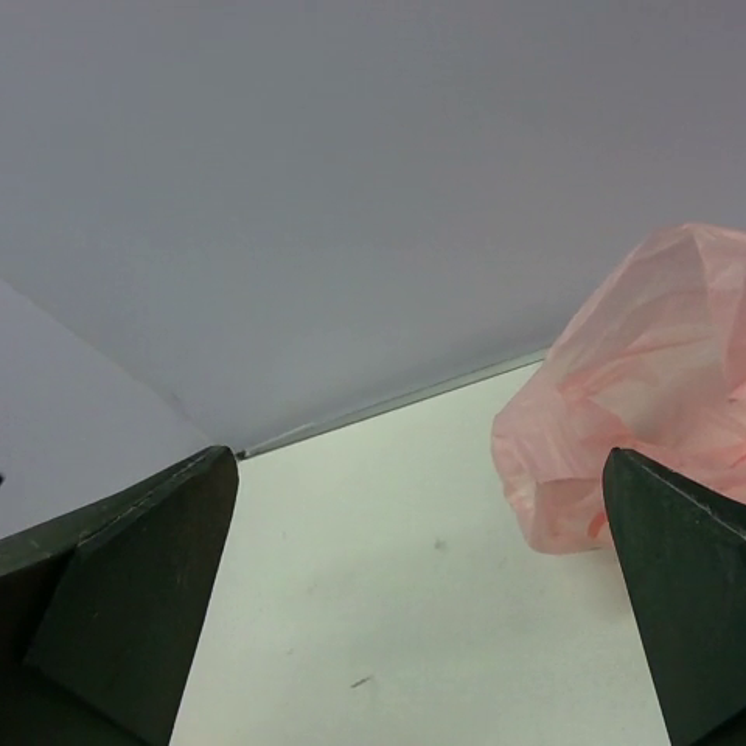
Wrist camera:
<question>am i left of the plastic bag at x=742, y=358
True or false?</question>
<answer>True</answer>
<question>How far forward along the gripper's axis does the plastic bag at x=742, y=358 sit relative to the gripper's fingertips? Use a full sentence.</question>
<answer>Measured along the approach axis, the fingertips are short of the plastic bag at x=742, y=358 by 24.6cm.</answer>
